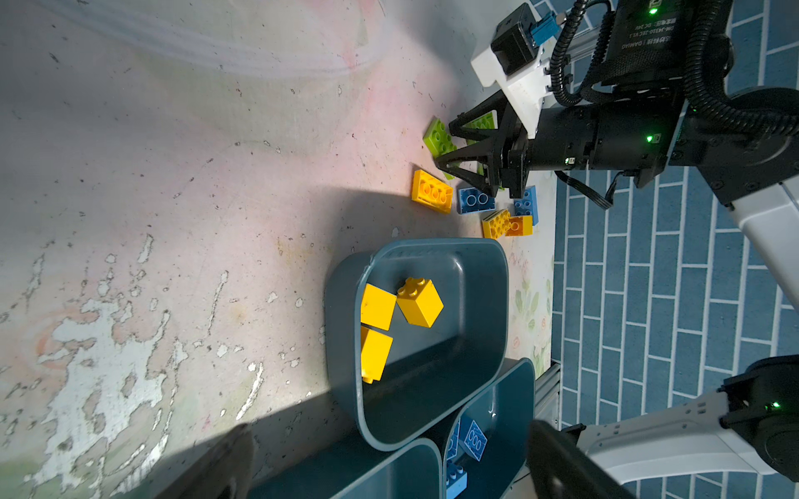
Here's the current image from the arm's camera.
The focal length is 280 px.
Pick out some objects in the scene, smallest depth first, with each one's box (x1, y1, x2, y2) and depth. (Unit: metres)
- blue-gray plastic bin: [248, 432, 443, 499], 0.225 m
- blue toy block: [531, 11, 560, 47], 0.225 m
- yellow toy block: [360, 284, 397, 331], 0.253 m
- yellow toy block: [361, 326, 393, 384], 0.255 m
- yellow toy block: [397, 278, 444, 328], 0.293 m
- blue-gray plastic bin: [325, 238, 508, 451], 0.342 m
- green toy block: [464, 112, 496, 145], 0.365 m
- yellow toy block: [482, 209, 511, 240], 0.424 m
- yellow toy block: [506, 215, 533, 236], 0.479 m

